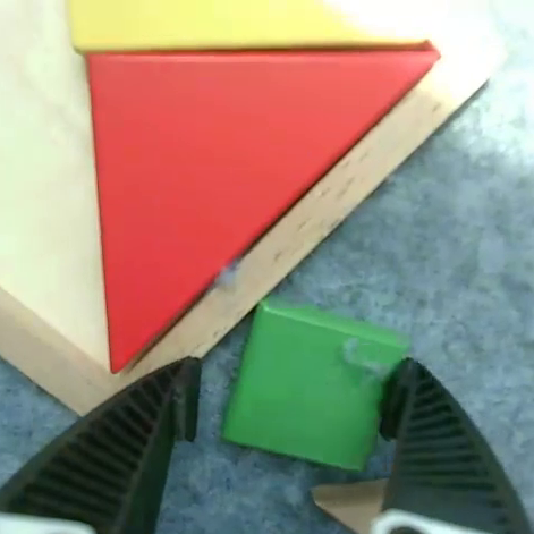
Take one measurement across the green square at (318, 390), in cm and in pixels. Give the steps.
Actual span ≈ 3.5 cm
Opposite edges: (301, 458), (337, 315)
Span in pixels = √((337 - 301)² + (458 - 315)²) = 147 px
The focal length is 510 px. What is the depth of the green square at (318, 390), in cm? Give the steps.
Depth = focal length × actual span / span in pixels = 510 × 3.5 / 147 = 12.1 cm
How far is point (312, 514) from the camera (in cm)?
13.5
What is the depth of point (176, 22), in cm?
9.3
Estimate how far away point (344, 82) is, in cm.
9.5
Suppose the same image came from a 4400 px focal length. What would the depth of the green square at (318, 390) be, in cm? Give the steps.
Depth = focal length × actual span / span in pixels = 4400 × 3.5 / 147 = 104.8 cm
